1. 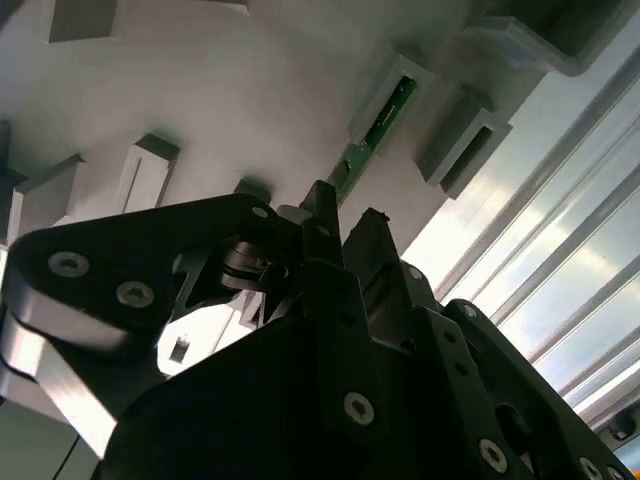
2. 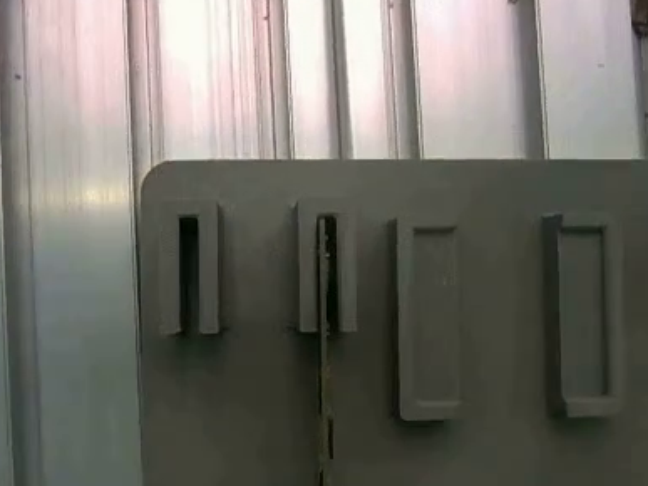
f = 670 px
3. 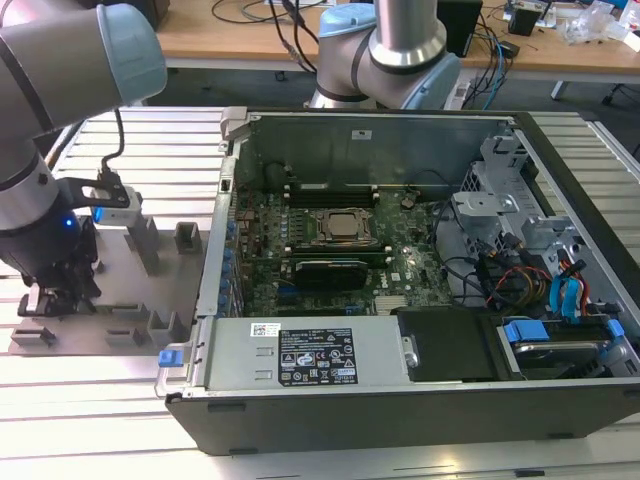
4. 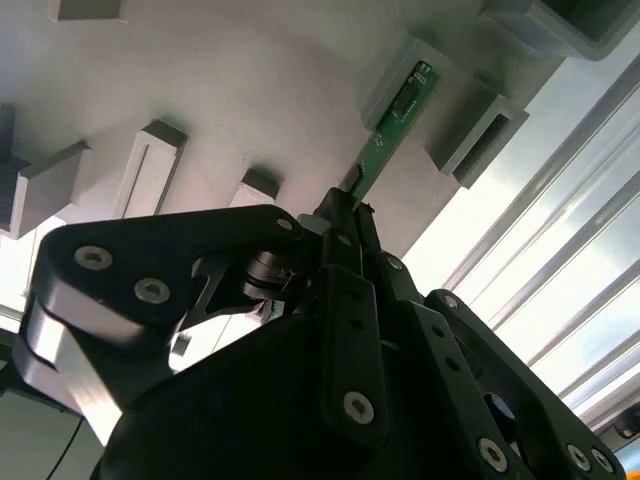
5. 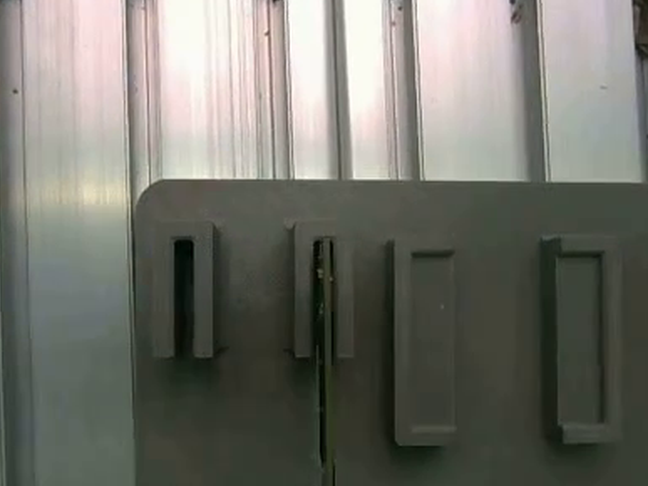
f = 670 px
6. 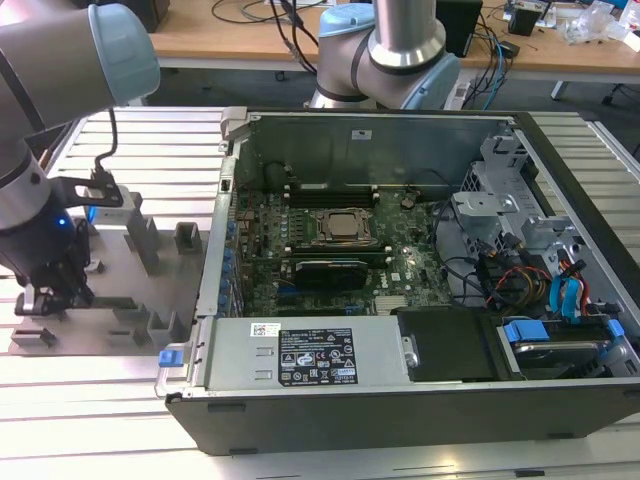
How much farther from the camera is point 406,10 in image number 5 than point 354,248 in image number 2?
3.6 cm
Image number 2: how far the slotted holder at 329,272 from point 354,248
Roughly 0.9 cm
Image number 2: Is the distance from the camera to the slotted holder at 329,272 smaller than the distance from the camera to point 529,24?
Yes
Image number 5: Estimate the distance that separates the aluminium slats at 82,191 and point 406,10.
Roughly 11.5 cm
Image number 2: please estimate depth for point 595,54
Roughly 21.7 cm
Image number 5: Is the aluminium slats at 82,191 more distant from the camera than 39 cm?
No
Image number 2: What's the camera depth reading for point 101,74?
Roughly 20.0 cm
